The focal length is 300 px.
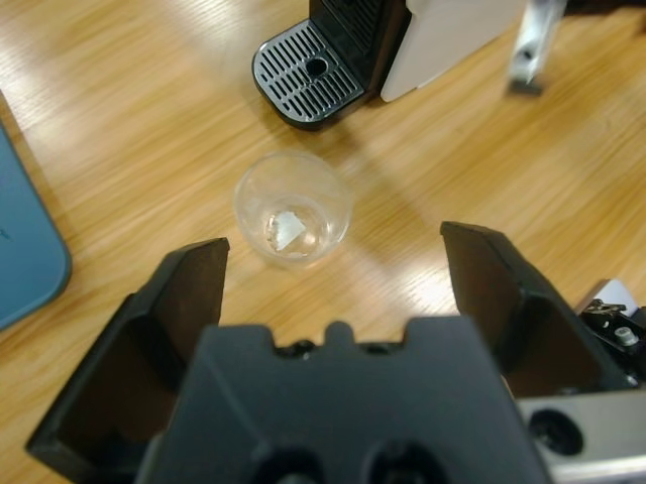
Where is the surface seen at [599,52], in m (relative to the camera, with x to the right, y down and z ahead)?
(0.313, -0.243, 0.334)

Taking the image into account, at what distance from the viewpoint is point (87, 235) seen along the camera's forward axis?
24.3cm

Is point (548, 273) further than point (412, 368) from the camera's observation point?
Yes

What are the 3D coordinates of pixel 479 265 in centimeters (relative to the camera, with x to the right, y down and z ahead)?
(4.8, 0.1, 9.7)

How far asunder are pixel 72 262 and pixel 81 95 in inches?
5.73

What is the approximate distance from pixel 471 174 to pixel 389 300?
0.150 m

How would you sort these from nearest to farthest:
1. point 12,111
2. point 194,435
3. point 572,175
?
point 194,435
point 12,111
point 572,175

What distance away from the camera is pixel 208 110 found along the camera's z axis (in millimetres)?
267

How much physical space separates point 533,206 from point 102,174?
398 millimetres

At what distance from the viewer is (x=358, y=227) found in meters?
0.275

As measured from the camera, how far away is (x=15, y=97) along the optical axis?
24.5cm

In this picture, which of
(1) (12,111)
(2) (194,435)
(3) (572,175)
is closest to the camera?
(2) (194,435)

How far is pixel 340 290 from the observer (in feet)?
0.873

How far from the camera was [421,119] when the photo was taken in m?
0.294

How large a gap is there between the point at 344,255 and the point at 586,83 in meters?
0.340

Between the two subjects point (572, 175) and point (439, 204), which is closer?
point (439, 204)

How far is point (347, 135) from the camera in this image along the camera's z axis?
0.926ft

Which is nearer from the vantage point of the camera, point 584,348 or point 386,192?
point 584,348

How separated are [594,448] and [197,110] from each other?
0.317 metres

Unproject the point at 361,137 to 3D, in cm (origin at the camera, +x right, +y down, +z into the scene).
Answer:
(3.0, -11.8, 28.4)

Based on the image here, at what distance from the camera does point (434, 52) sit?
249 mm

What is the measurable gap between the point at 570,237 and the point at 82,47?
0.494 meters

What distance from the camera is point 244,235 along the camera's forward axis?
259mm
